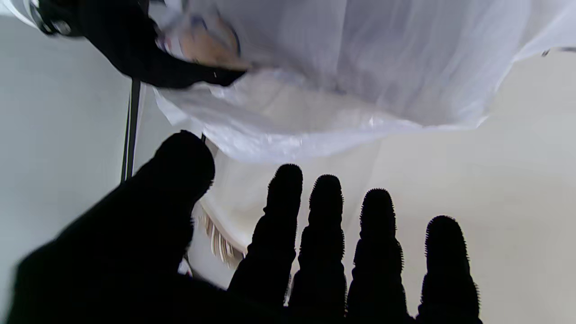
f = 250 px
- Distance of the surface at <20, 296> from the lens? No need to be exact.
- About 4 cm.
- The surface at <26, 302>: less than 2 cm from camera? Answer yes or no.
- no
